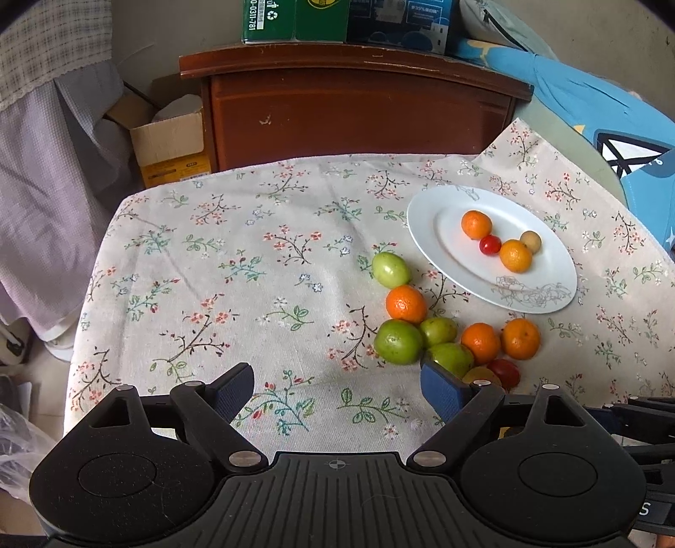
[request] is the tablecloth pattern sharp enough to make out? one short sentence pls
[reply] Yes, the floral pattern on the cloth is clearly visible.
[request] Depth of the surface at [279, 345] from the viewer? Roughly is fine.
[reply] 0.22 m
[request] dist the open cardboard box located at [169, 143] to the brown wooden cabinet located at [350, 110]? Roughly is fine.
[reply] 0.29 m
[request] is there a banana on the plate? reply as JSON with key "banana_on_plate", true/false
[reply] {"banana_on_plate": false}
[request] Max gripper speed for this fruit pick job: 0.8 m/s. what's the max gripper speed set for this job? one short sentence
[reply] The max gripper speed is 0.8 m/s.
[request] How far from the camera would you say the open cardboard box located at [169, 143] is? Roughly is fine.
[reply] 0.41 m
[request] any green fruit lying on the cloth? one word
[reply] Yes
